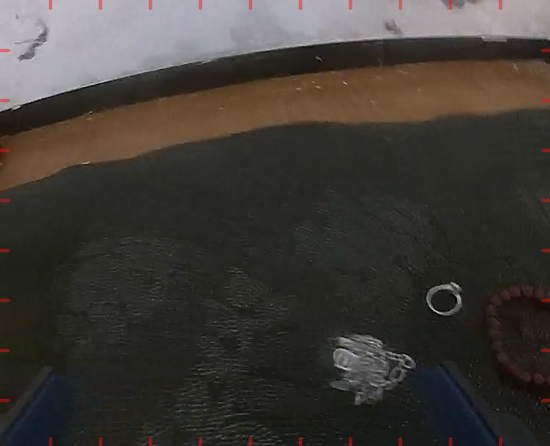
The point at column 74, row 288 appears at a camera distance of 26 centimeters.
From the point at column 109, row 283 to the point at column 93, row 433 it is 10 centimeters.
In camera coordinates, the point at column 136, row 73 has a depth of 142 centimeters.
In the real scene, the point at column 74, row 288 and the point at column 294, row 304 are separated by 14 centimeters, point to point.
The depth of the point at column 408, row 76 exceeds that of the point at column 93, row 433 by 128 centimeters.
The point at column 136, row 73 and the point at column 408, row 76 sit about 94 centimeters from each other.
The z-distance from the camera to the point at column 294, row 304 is 24 centimeters.
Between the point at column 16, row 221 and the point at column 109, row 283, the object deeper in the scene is the point at column 16, row 221.
